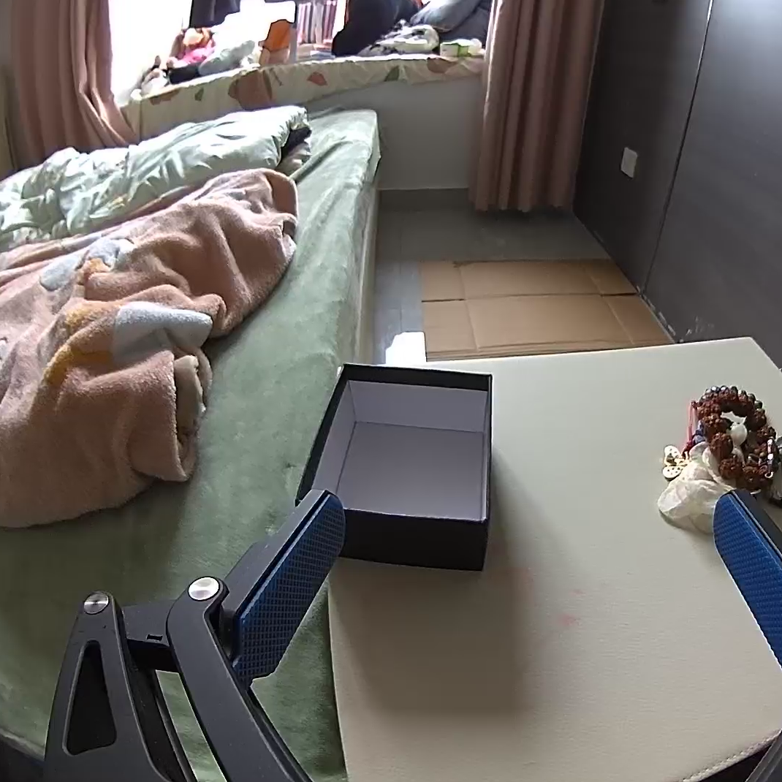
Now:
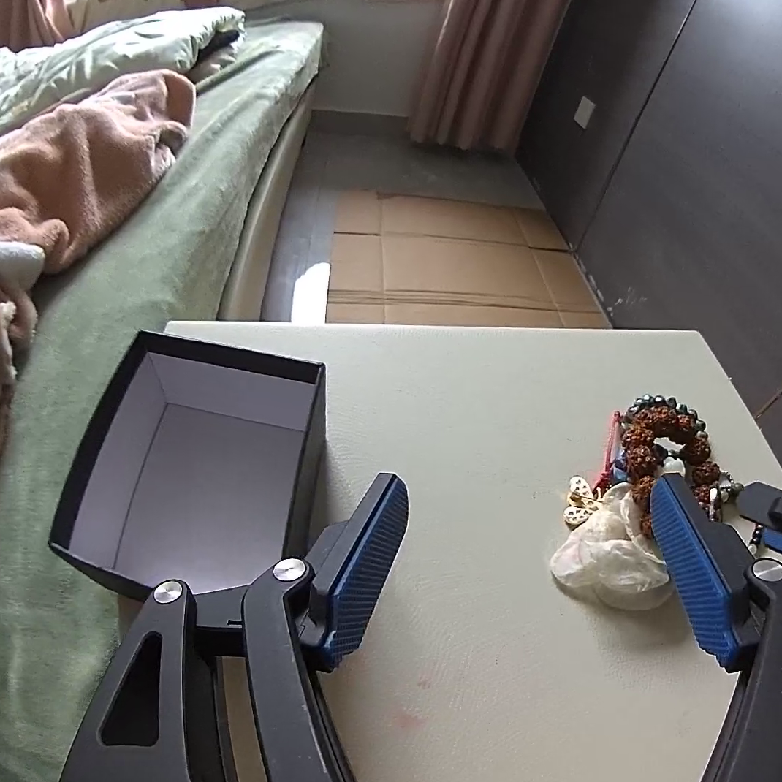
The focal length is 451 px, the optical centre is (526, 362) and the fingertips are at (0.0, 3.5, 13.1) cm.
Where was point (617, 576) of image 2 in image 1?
[707, 502]
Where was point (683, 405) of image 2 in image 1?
[743, 391]
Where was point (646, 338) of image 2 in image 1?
[706, 346]
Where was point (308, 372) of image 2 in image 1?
[480, 382]
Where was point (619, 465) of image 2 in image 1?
[698, 433]
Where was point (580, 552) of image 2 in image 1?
[678, 492]
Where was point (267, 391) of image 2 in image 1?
[445, 401]
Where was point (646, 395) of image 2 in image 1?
[713, 386]
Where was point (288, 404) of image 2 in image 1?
[461, 410]
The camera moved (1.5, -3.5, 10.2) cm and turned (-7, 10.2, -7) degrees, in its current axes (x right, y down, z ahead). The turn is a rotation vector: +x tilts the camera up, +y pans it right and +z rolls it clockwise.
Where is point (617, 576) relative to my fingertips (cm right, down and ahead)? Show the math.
In image 1: (707, 502)
Lens distortion: large, but it mostly cancels out here
Corrected for the turn = (707, 502) rotated by (7, -10.2, 7) degrees = (602, 453)
Shift in y = 453 − 576 = -123 px
Pixels from centre = 453 − 362 = 91 px
Depth = (focal length × move down − pixels from centre × move ahead) ÷ shift = (451 × (-3.5) − 91 × 10.2) ÷ (-123) = (-1578.5 − 928.2) ÷ (-123) = -2506.7 ÷ (-123) = 20.4 cm
Right of the camera ≈ 4.6 cm
Down from the camera ≈ 10.7 cm
Offset = (right, down, depth) − fingertips = (4.6, 10.7, 20.4) − (0.0, 3.5, 13.1) = (4.6, 7.2, 7.3) cm
Would the fingertips close on that exact spot? no
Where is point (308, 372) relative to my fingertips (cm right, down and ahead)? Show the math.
In image 1: (480, 382)
Lens distortion: too large to triangulate
Estimated depth ≈ 18.4 cm
Right of the camera ≈ -9.7 cm
Down from the camera ≈ 0.4 cm
Offset = (right, down, depth) − fingertips = (-9.7, 0.4, 18.4) − (0.0, 3.5, 13.1) = (-9.7, -3.1, 5.3) cm
Would the fingertips close on that exact spot? no
